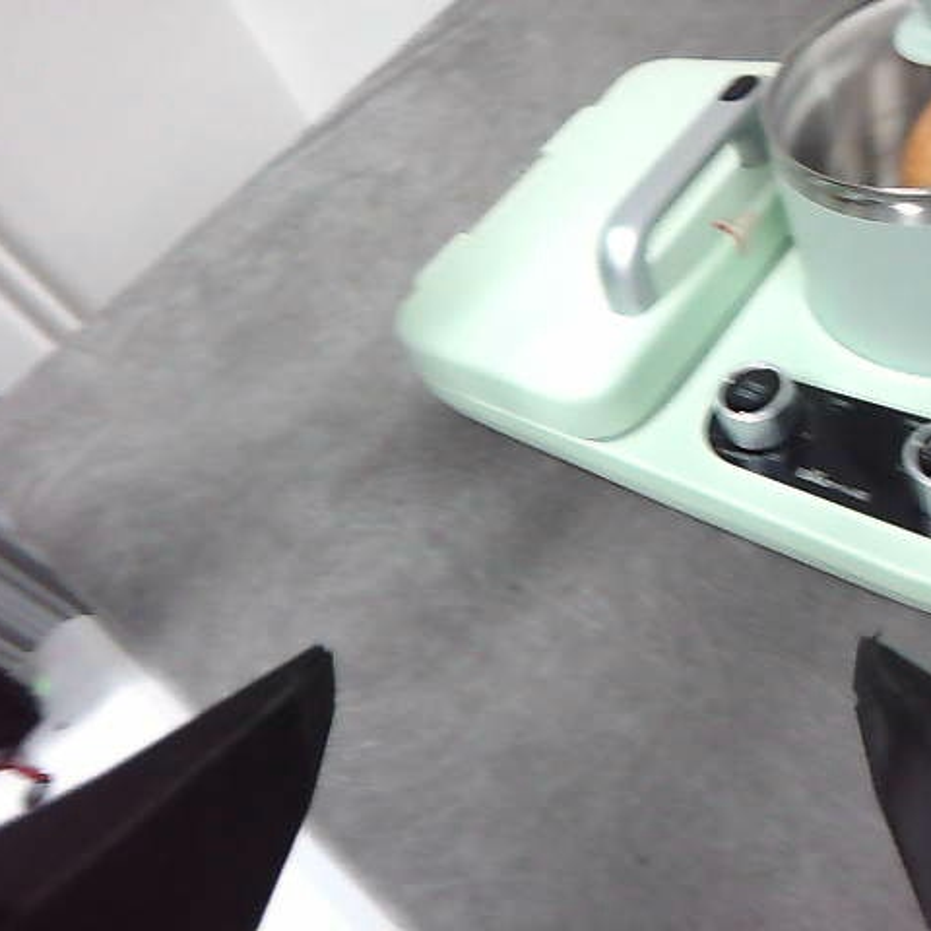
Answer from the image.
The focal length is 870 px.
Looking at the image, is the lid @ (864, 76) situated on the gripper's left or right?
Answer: right
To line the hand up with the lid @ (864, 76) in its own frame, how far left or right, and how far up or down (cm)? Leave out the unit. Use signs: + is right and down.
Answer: [11.4, -9.0]
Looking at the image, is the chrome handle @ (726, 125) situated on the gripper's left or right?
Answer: right
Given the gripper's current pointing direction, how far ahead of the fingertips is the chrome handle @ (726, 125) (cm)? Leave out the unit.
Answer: 32.7
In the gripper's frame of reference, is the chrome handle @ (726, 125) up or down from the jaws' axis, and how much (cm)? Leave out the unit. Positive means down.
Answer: -7.1
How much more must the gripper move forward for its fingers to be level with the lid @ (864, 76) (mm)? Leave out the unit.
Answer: 300
